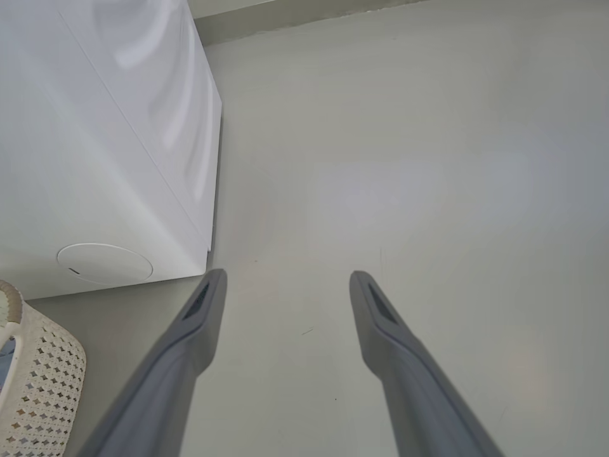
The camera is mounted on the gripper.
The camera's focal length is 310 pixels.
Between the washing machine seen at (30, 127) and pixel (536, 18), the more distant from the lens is pixel (536, 18).
